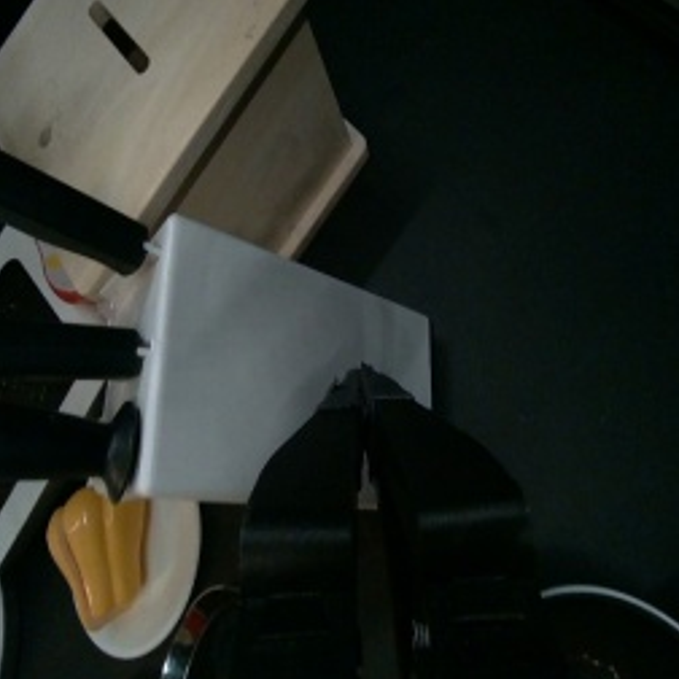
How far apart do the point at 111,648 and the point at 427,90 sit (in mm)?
329

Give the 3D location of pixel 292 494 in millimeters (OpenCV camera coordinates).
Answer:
(-9, 22, 79)

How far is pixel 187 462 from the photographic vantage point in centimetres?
11.8

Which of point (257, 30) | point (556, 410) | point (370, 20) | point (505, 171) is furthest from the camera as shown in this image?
point (370, 20)

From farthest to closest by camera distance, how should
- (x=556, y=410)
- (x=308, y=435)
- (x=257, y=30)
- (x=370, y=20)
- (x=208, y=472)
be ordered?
(x=370, y=20) → (x=556, y=410) → (x=257, y=30) → (x=208, y=472) → (x=308, y=435)

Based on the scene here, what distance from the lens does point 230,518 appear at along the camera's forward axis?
0.252m

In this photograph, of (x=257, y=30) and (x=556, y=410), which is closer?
(x=257, y=30)

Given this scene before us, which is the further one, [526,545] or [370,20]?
[370,20]

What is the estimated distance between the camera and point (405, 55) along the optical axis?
29.9 cm

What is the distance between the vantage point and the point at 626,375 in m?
0.202

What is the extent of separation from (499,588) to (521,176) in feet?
0.718

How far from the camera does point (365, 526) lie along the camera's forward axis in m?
0.227

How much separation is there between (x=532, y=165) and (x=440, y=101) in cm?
7.0

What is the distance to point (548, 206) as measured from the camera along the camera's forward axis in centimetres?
23.7

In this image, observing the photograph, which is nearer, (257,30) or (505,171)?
(257,30)

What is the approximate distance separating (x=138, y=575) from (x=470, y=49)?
1.048ft

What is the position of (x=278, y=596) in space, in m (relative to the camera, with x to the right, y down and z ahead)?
(-0.010, 0.033, 0.071)

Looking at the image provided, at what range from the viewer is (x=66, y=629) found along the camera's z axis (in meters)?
0.271

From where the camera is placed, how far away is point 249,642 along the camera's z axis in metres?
0.067

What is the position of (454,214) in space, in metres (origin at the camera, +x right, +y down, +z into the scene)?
(0.069, -0.057, 0.255)

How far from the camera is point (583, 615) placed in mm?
178

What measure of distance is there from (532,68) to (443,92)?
55mm

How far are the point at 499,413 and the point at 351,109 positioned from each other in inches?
7.44
